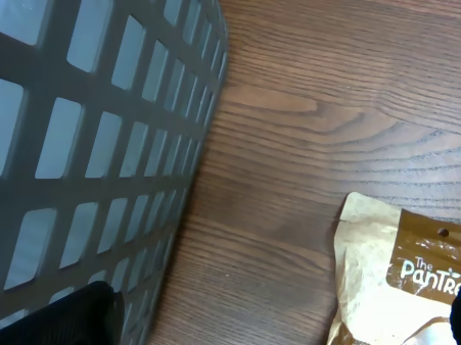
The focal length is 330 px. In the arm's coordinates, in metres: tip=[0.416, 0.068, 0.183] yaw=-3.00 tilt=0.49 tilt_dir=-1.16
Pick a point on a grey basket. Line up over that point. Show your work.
Grey basket: at (87, 78)
Where the gripper would land: (305, 228)
Offset right in the image ≈ -0.066 m
Offset up in the image ≈ 0.069 m
Image right, in the arm's axes = (cos(yaw), sin(yaw)) = (cos(-3.00), sin(-3.00)) = (-0.990, -0.141)
Image up, in the arm's axes = (-sin(yaw), cos(yaw)) = (0.141, -0.990)
Move = offset right × image right + offset up × image up = -0.066 × (-0.990, -0.141) + 0.069 × (0.141, -0.990) = (0.075, -0.059) m
Target = tip + move = (0.416, 0.068) + (0.075, -0.059) = (0.491, 0.009) m
Distance to move = √(0.075² + (-0.059)²) = 0.095 m
Lined up to begin with (within 0.02 m)? 0.095 ≥ 0.02, so no
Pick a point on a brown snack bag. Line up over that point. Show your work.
Brown snack bag: at (410, 255)
Where the gripper would land: (305, 228)
Offset right in the image ≈ 0.078 m
Offset up in the image ≈ -0.014 m
Image right, in the arm's axes = (cos(yaw), sin(yaw)) = (cos(-3.00), sin(-3.00)) = (-0.990, -0.141)
Image up, in the arm's axes = (-sin(yaw), cos(yaw)) = (0.141, -0.990)
Move = offset right × image right + offset up × image up = 0.078 × (-0.990, -0.141) + (-0.014) × (0.141, -0.990) = (-0.079, 0.003) m
Target = tip + move = (0.416, 0.068) + (-0.079, 0.003) = (0.337, 0.071) m
Distance to move = √((-0.079)² + 0.003²) = 0.079 m
Lined up to begin with (within 0.02 m)? 0.079 ≥ 0.02, so no
